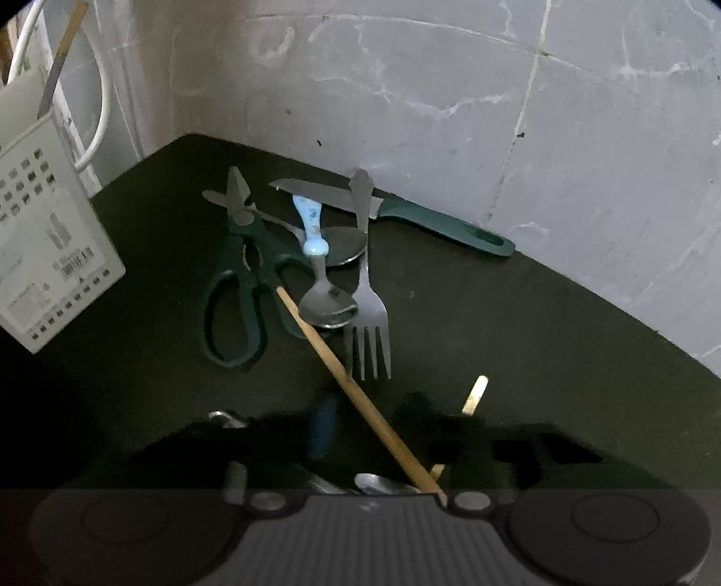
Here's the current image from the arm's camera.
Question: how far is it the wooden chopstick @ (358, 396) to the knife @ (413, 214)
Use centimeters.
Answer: 14.2

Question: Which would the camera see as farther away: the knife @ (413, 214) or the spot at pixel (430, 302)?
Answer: knife @ (413, 214)

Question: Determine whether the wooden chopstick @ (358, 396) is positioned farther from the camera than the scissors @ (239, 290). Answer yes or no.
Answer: No.

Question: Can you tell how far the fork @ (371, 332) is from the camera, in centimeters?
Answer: 19.6

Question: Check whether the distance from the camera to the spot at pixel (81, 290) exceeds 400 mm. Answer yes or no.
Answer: No.

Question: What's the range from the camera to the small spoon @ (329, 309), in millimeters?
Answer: 197

